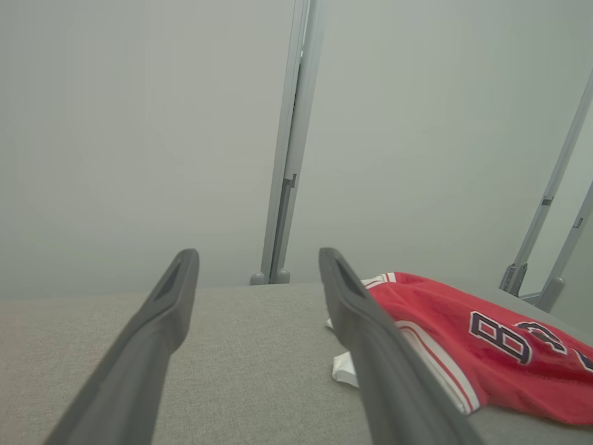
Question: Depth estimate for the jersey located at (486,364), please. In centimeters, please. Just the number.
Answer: 30.2

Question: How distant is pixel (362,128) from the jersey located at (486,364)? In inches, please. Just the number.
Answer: 23.4

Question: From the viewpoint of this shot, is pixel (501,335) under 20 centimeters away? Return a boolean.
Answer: false

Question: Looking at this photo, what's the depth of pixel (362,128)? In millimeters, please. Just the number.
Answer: 768

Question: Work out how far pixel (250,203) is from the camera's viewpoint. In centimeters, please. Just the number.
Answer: 70.4

